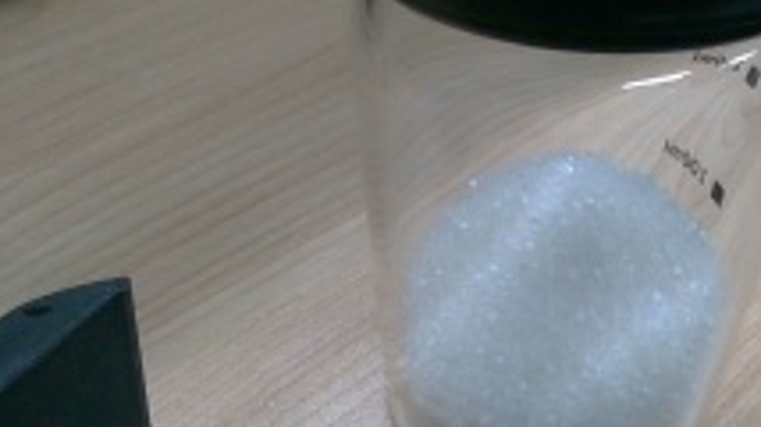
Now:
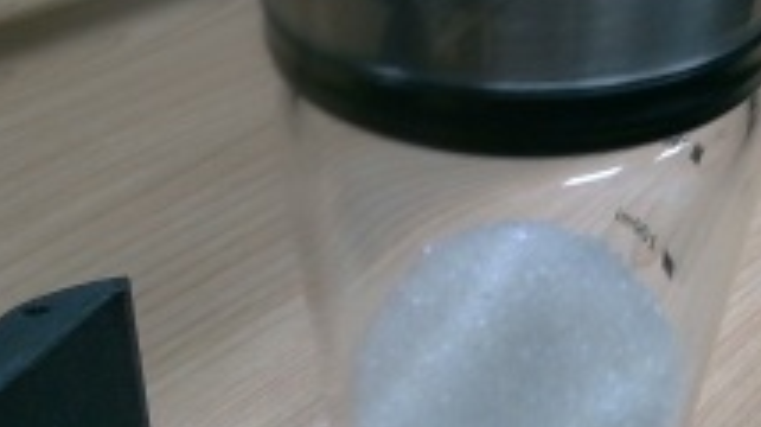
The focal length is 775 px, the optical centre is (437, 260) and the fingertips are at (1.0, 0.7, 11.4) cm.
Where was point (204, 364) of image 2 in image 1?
[249, 288]
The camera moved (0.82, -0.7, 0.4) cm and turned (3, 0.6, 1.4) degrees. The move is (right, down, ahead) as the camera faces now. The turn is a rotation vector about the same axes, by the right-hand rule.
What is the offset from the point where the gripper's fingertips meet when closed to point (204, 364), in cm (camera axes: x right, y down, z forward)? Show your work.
Same point in image 1: (249, 288)
Lens distortion: small
Without the rotation = (249, 288) rotated by (-3, -0.6, -1.4) degrees = (241, 334)
Parallax in x = 241 - 204 = 37 px
Pixels from centre = 241 - 437 = -196 px
Depth = (focal length * move right - pixels from centre * move ahead) / parallax = (775 * 0.82 - (-196) * 0.4) / 37 = (635.5 - (-78.4)) / 37 = 713.9 / 37 = 19.3 cm
Right of the camera = (x - centre x) * depth / focal length = (204 - 437) * 19.3 / 775 = -5.8 cm
Down from the camera = (y - centre y) * depth / focal length = (364 - 260) * 19.3 / 775 = 2.6 cm
From the fingertips = (right, down, depth) - fingertips = (-5.8, 2.6, 19.3) - (1.0, 0.7, 11.4) = (-6.8, 1.9, 7.9) cm
Between the fingers? no
